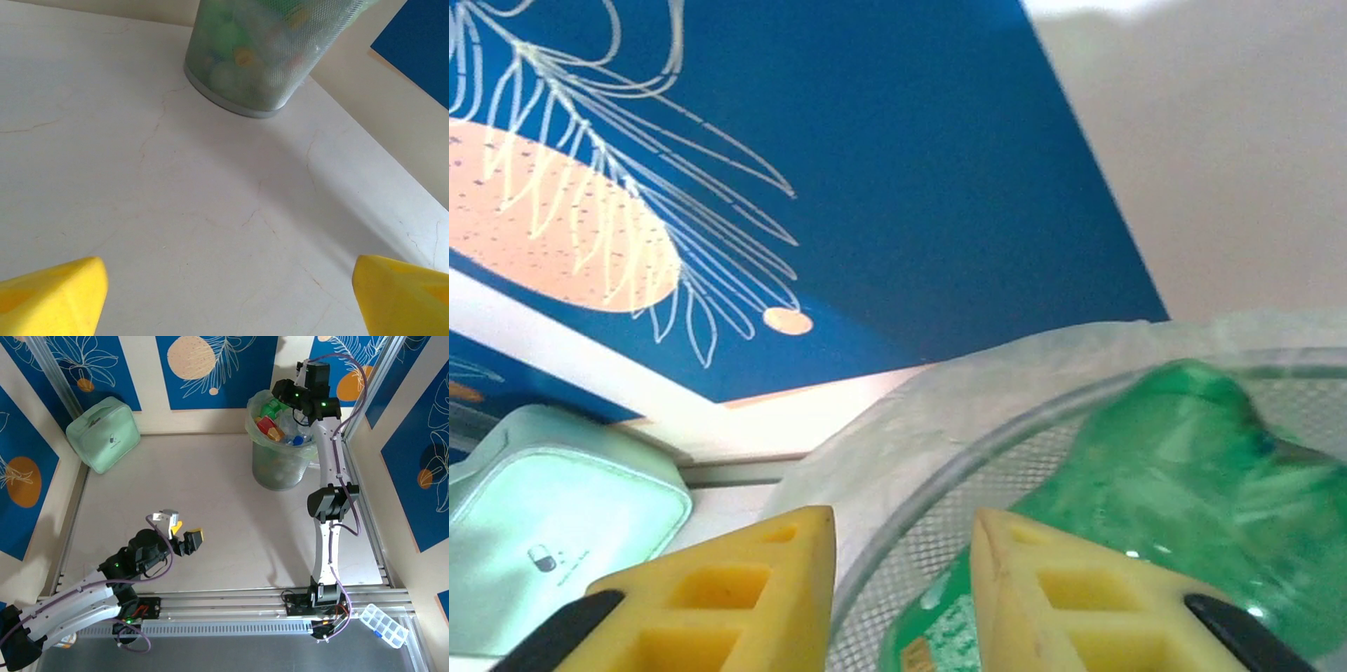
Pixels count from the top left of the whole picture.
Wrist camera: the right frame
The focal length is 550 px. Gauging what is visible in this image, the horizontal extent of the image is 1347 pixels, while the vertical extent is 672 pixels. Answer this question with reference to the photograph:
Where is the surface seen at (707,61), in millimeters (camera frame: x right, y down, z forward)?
(-73, -107, 213)

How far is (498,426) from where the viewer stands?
0.59 metres

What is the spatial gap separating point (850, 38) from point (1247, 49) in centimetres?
13.3

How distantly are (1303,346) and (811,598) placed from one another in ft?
0.42

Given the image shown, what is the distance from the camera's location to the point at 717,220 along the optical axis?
0.973 ft

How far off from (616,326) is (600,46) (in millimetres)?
262

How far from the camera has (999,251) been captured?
11.14 inches

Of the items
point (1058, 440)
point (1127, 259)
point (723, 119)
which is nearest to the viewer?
point (1058, 440)

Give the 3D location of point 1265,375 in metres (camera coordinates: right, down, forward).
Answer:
(0.088, 0.009, 0.130)

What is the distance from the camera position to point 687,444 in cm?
67.8

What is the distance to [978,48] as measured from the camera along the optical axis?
0.629ft

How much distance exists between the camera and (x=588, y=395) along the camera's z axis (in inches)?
22.78

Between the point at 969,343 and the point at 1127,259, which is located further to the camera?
the point at 969,343

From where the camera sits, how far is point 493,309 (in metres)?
0.43

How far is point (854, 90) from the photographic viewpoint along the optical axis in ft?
0.70

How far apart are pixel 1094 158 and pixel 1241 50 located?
0.06 meters

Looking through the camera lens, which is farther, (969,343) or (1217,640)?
(969,343)
